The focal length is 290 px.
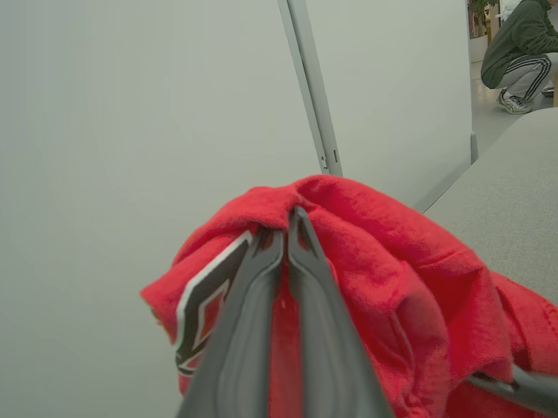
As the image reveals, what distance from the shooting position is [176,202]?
52.0cm

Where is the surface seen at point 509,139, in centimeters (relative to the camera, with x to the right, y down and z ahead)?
(70.1, -21.1, 83.1)

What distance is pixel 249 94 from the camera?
573 mm

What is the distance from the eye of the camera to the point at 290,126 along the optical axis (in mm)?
659

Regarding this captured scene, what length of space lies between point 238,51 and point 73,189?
0.380m

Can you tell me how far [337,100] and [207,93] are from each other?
1.187 feet

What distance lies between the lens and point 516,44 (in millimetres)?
1802

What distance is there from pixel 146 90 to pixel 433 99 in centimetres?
98.7

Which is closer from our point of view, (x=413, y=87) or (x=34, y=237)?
(x=34, y=237)

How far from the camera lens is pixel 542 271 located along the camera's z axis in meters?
0.407

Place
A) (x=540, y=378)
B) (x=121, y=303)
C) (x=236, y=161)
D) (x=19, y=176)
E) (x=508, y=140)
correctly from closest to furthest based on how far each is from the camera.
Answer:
(x=540, y=378) → (x=19, y=176) → (x=121, y=303) → (x=236, y=161) → (x=508, y=140)

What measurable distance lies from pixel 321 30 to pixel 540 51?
2.023 metres

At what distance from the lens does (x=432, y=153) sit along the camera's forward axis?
107.9cm

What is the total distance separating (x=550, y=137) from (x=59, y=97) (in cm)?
113.4

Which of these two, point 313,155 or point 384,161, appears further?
point 384,161

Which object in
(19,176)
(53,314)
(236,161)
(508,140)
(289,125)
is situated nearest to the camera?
(19,176)

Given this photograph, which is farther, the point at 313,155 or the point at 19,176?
the point at 313,155

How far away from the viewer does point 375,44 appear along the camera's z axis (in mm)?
764

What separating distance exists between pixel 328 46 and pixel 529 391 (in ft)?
2.373

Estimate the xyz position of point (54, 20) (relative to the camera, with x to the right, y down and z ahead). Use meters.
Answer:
(-0.302, -0.254, 0.354)

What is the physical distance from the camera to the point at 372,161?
859mm

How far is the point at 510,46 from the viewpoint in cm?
182.3

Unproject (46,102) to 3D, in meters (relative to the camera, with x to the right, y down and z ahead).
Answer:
(-0.319, -0.147, 0.370)
